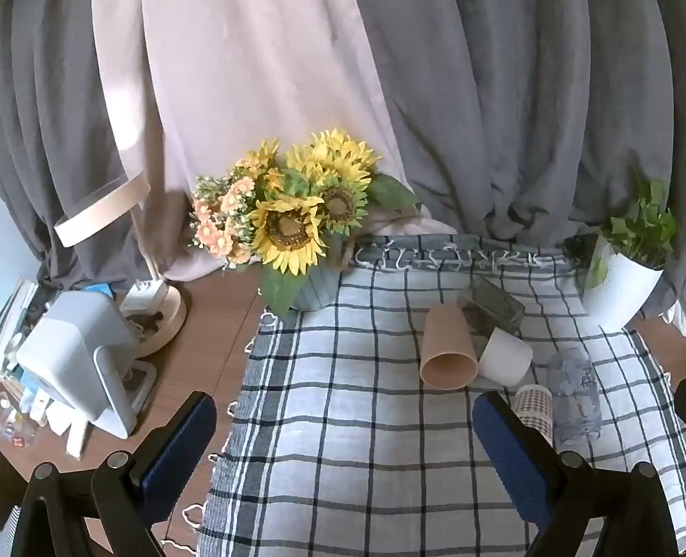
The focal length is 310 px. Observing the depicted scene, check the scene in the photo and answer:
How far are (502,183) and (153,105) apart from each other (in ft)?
2.163

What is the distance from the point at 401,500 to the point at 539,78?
0.635 meters

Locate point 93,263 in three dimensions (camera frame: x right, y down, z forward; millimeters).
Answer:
(-636, -54, 616)

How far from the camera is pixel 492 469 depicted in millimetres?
286

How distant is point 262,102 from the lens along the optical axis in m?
0.441

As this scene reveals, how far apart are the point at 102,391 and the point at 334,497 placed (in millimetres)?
332

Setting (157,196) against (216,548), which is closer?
(216,548)

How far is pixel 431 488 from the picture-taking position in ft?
0.927

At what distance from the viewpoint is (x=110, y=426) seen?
34.3 cm

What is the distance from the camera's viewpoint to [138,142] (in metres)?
0.468

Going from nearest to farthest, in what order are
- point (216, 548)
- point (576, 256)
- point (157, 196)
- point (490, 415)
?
point (490, 415), point (216, 548), point (576, 256), point (157, 196)

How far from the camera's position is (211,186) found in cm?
35.2

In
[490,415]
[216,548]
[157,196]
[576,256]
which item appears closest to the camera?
[490,415]

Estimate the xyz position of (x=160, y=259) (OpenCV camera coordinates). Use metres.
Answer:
(-0.423, -0.051, 0.638)

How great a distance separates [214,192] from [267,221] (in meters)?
0.086

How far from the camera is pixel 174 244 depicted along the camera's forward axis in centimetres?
65.2

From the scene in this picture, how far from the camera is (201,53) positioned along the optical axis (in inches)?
13.95

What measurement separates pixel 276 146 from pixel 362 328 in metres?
0.305

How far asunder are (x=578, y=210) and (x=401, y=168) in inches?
15.70

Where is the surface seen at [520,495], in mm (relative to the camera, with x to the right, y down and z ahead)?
(49, 58, 60)

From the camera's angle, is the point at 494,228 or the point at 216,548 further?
the point at 494,228

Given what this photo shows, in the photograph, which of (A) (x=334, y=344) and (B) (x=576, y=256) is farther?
(B) (x=576, y=256)

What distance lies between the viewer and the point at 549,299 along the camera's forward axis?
0.492 m
